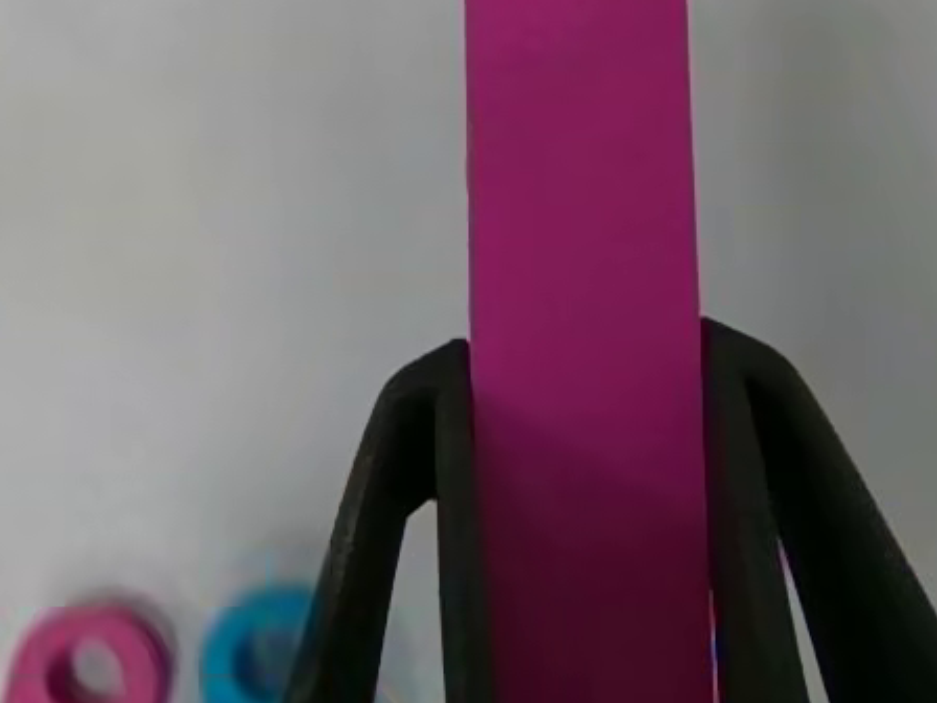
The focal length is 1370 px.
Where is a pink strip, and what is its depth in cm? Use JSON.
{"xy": [582, 193], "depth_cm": 12.1}
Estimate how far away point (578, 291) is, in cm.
12.0
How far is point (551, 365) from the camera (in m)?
0.121
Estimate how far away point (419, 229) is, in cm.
17.5
